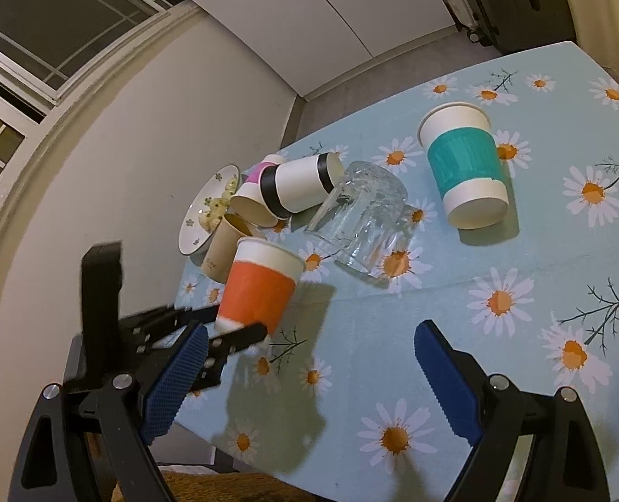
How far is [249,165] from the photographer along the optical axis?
1.150m

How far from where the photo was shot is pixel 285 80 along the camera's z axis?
1446 millimetres

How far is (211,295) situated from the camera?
443 millimetres

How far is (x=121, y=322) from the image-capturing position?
223 mm

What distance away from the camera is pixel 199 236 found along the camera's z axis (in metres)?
0.559

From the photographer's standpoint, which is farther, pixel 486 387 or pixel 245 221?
pixel 245 221

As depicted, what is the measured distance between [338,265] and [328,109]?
1303 millimetres

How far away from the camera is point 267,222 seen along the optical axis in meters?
0.395

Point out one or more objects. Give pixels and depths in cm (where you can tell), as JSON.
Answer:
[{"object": "glass mug", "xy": [365, 216]}, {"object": "orange cup", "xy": [261, 287], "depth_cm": 23.9}]

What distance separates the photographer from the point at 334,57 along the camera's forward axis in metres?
1.261

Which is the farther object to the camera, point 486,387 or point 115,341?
point 115,341

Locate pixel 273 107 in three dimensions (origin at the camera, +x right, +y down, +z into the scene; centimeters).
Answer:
(-19.1, -76.4, 135.1)

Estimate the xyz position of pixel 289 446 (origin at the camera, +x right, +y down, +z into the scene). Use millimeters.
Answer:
(-19, 195, 231)

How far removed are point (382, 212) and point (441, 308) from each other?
0.104 meters

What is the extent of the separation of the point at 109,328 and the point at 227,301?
0.112m

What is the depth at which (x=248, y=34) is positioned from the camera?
1153 millimetres

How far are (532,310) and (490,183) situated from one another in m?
0.099

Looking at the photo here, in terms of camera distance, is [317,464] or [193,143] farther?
[193,143]
